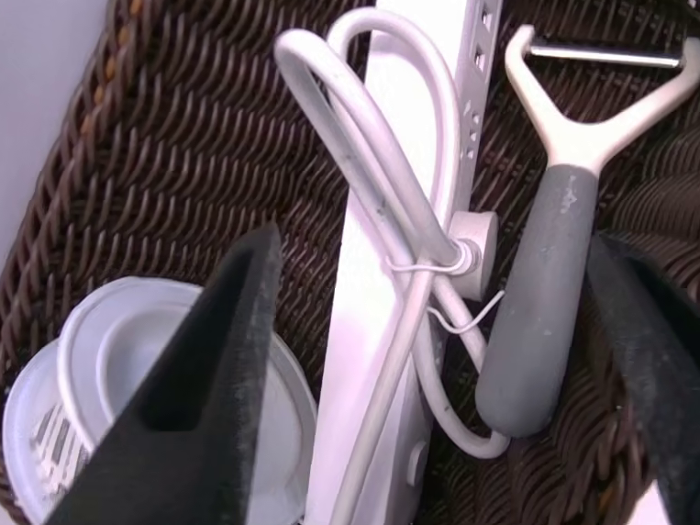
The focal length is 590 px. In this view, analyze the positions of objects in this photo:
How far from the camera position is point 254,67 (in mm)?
227

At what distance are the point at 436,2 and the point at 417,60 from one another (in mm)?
20

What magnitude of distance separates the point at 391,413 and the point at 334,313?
1.44 inches

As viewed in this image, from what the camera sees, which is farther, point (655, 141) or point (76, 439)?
point (655, 141)

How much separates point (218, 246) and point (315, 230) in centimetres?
4.3

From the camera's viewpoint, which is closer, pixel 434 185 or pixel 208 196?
pixel 434 185

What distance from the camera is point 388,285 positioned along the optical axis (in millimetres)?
182

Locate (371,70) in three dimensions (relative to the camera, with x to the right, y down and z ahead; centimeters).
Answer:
(0.7, -6.0, 18.5)

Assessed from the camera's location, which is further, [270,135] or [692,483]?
[270,135]

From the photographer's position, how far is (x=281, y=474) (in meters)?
0.20

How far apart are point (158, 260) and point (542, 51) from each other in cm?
17.0

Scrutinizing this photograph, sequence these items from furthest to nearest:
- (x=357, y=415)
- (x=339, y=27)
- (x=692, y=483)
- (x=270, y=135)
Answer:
(x=270, y=135) → (x=357, y=415) → (x=339, y=27) → (x=692, y=483)

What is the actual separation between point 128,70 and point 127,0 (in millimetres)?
21

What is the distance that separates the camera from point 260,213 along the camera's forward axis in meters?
0.26

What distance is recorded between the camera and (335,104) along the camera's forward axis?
14.8cm

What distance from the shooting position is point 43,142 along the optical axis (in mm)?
204

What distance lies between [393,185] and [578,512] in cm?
9.1

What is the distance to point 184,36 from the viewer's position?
0.20m

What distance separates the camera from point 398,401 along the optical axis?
18.5 centimetres

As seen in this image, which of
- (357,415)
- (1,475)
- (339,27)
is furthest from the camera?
(1,475)

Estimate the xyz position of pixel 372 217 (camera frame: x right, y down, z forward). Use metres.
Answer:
(0.007, -0.013, 0.172)

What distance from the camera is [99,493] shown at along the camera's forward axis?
0.246ft

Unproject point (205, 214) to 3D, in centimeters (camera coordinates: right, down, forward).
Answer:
(-5.8, -1.9, 24.4)
